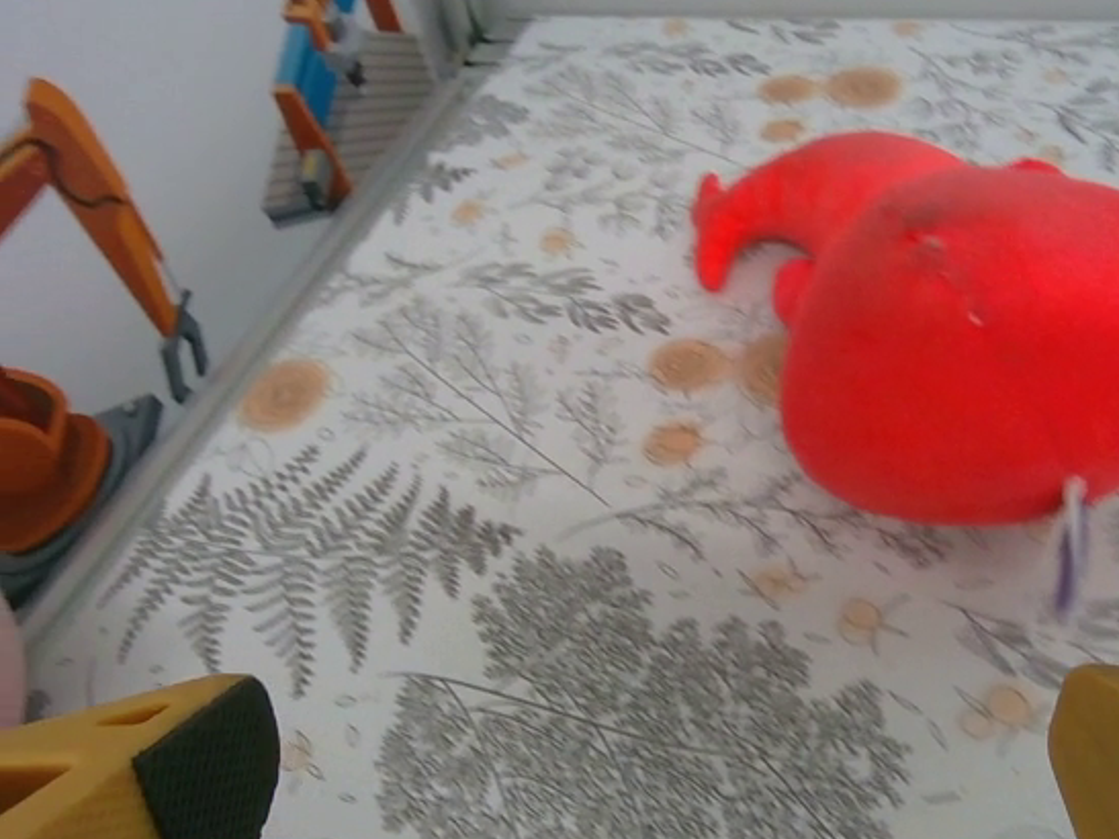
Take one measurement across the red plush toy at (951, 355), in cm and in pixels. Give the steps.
Physical size ≈ 10.6 cm
Edge pixels: (920, 523), (986, 167)
Size in pixels = √((986 − 920)² + (523 − 167)²) = 362 px
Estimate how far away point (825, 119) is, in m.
0.417
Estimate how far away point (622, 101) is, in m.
0.455
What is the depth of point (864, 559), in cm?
26.5
